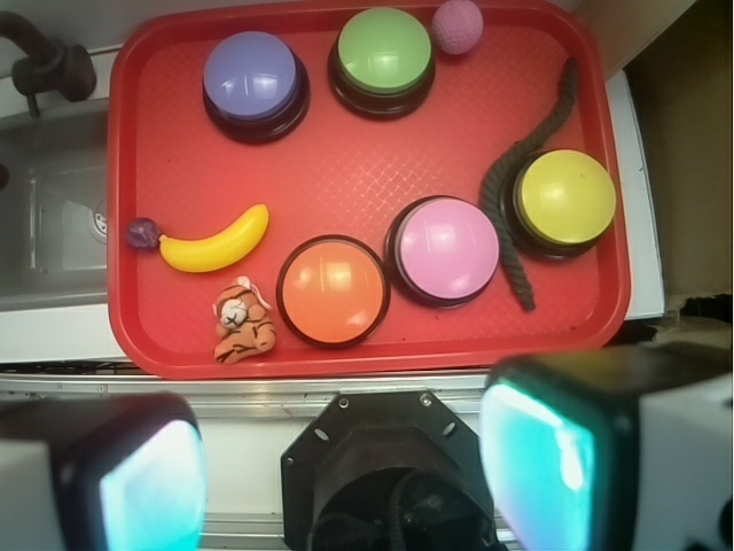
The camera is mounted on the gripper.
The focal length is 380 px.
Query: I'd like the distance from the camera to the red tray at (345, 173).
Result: 0.296 metres, roughly.
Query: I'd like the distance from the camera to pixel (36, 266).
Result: 0.313 metres, roughly.
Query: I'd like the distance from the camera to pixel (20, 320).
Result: 0.302 metres, roughly.
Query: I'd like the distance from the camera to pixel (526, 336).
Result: 0.288 metres, roughly.
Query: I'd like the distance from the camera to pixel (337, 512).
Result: 0.194 metres, roughly.
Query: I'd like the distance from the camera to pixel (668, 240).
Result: 0.290 metres, roughly.
